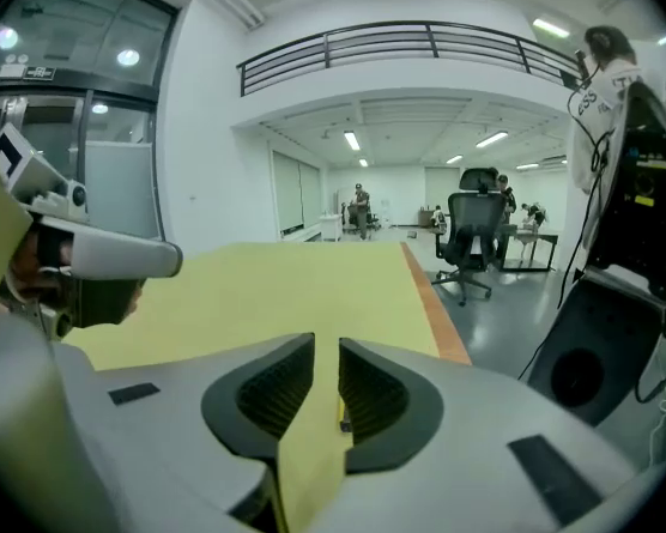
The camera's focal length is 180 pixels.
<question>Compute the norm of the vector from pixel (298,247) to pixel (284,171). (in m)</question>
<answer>3.7</answer>
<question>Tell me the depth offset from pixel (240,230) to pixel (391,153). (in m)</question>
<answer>1.6</answer>
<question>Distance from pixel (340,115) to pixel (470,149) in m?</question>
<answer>3.3</answer>
